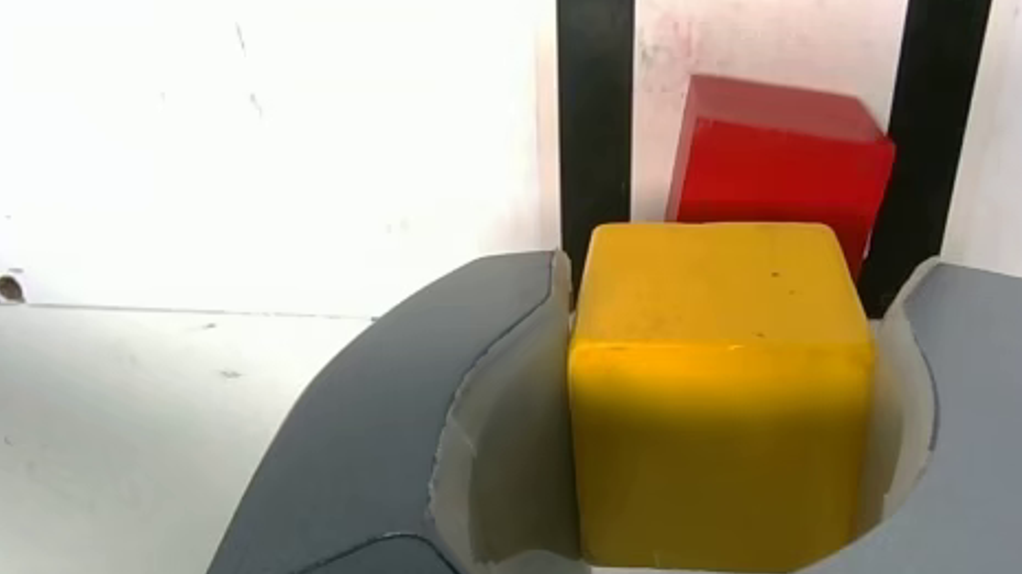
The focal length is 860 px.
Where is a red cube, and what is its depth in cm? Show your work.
Location: (768, 152)
Edges: (681, 134), (881, 194)
Span in pixels = sqrt((881 - 681)^2 + (194 - 134)^2) = 209 px
Physical span ≈ 4.2 cm
Depth = focal length * physical span / span in pixels = 860 * 4.2 / 209 = 17.3 cm
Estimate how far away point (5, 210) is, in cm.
23.8
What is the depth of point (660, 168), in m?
0.215
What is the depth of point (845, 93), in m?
0.202
